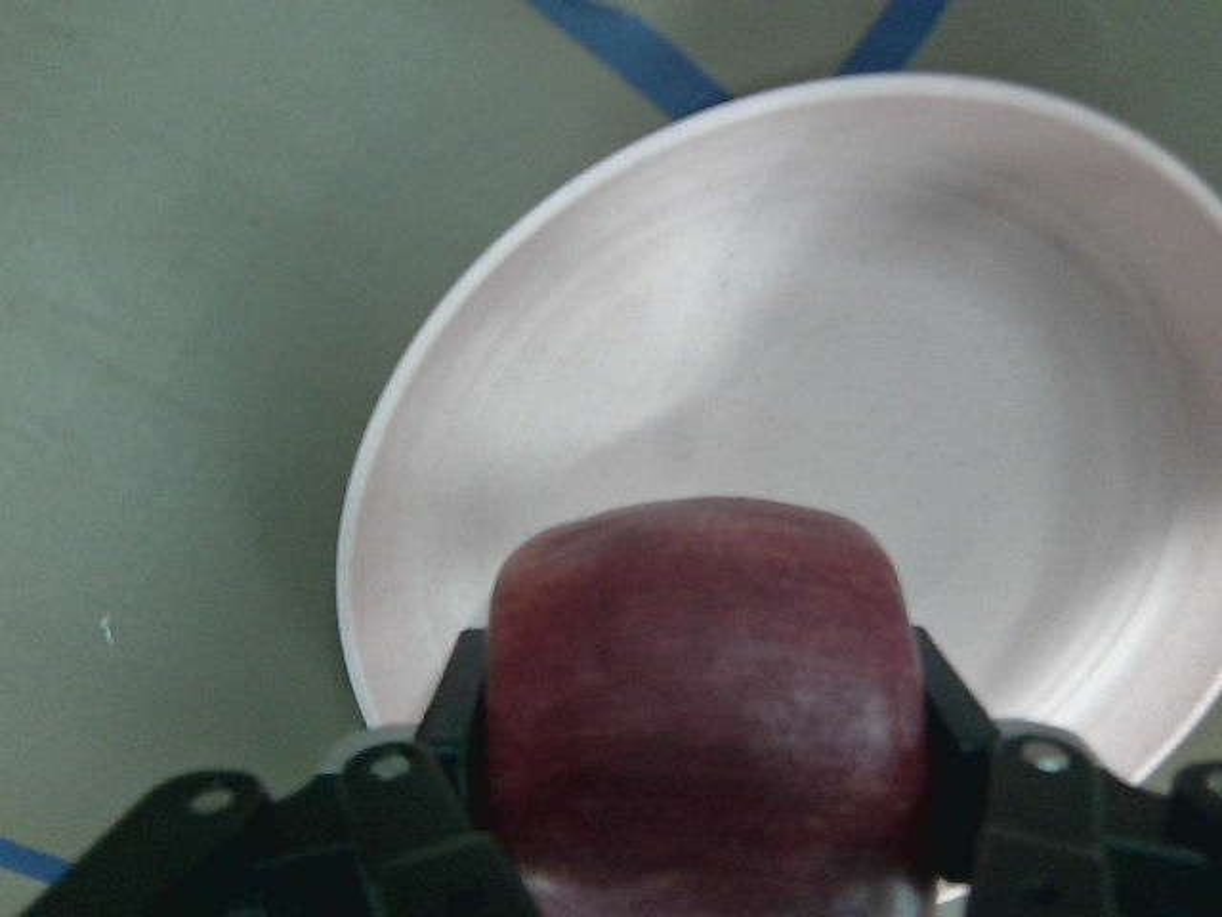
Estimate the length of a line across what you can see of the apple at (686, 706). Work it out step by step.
Real size ≈ 6.0 cm
Edge pixels: (485, 706), (921, 706)
Apparent size = 921 - 485 = 436 px
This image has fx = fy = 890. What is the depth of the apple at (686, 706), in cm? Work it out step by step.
Distance from the camera = focal length · real size / apparent size = 890 · 6.0 / 436 = 12.2 cm
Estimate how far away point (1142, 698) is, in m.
0.211
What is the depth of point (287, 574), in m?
0.198
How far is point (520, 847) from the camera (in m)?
0.116
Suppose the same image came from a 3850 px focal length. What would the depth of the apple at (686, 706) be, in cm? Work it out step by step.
Distance from the camera = focal length · real size / apparent size = 3850 · 6.0 / 436 = 53.0 cm
